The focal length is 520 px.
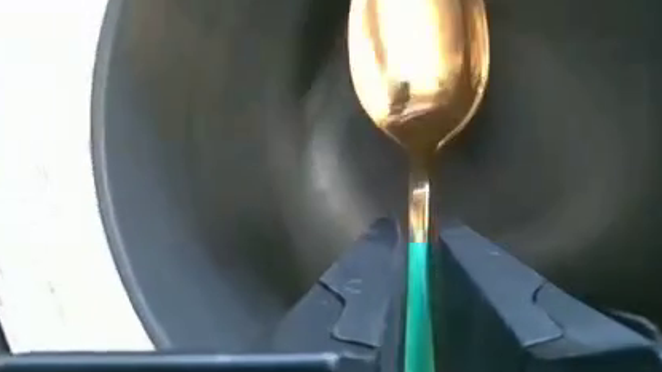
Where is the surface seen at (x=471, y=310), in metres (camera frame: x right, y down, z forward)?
(0.021, 0.019, 0.078)

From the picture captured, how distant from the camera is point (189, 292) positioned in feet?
0.39

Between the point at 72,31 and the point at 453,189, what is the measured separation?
15.1 cm

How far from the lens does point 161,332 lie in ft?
0.36

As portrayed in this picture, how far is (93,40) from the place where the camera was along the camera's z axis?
192mm

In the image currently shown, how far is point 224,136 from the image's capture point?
13.0 cm

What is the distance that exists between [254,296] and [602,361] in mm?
96

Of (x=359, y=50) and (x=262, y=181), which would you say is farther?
(x=262, y=181)

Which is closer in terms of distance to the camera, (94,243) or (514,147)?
(514,147)

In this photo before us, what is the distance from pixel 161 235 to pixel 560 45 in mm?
106

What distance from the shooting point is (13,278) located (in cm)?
21.5

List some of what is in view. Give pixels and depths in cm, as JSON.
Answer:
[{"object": "spoon", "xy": [420, 35], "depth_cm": 11.2}]

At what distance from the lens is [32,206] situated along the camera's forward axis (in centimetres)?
20.8

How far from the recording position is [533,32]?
0.13m

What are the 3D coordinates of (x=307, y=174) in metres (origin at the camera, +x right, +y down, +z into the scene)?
(-0.006, -0.003, 0.142)

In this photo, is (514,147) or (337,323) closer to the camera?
(337,323)

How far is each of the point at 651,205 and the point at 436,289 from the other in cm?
6.0

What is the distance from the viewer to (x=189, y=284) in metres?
0.12
